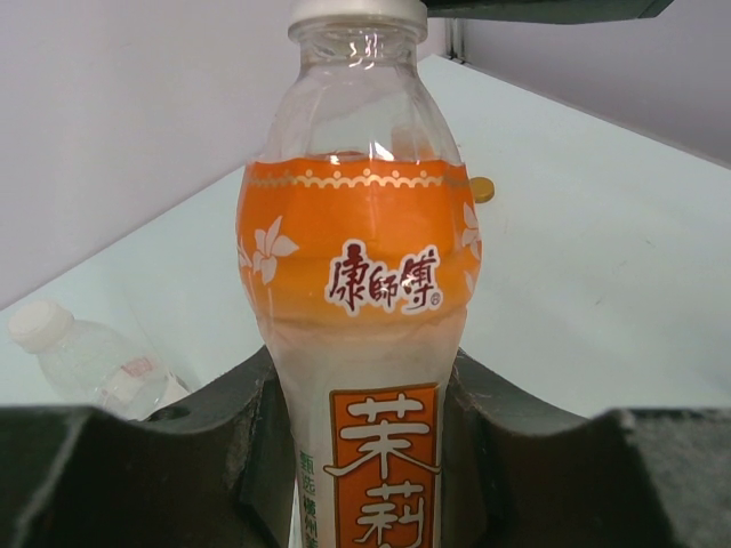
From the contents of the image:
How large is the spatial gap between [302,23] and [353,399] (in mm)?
78

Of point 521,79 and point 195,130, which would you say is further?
point 521,79

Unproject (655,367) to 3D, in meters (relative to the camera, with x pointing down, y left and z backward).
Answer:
(0.086, -0.273, -0.422)

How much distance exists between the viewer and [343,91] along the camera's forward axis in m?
0.092

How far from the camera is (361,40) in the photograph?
3.66 inches

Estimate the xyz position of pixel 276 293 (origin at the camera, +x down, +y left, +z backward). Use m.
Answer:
(0.003, 0.018, -0.087)

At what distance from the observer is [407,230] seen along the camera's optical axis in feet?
0.276

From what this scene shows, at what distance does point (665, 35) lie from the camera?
577 mm

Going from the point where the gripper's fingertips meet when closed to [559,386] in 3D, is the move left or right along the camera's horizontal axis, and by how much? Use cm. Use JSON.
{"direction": "right", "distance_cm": 18.4}

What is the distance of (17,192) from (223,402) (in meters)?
0.654

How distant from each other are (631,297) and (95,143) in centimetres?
68.4

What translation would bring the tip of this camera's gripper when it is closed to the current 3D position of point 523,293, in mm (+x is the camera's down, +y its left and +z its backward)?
(1, -174, -347)

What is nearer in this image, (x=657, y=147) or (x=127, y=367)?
(x=127, y=367)

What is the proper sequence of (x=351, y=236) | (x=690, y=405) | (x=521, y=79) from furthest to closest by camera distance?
(x=521, y=79)
(x=690, y=405)
(x=351, y=236)

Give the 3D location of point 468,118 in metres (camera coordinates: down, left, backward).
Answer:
(-0.255, -0.159, -0.713)

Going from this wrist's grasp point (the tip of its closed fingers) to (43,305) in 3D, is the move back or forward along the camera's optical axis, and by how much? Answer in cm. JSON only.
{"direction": "forward", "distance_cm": 14.9}

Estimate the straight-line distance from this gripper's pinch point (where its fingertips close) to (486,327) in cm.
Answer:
35.5

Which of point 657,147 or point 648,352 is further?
point 657,147

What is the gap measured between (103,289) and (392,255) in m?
0.659

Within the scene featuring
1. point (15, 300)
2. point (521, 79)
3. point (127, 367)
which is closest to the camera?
point (127, 367)

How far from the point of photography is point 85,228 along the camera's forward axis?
0.640m

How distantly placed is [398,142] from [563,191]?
557mm

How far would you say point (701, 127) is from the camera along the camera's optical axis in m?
0.603

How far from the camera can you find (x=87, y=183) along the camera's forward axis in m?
0.609

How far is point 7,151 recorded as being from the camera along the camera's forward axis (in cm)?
53.6

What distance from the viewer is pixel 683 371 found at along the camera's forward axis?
0.416m
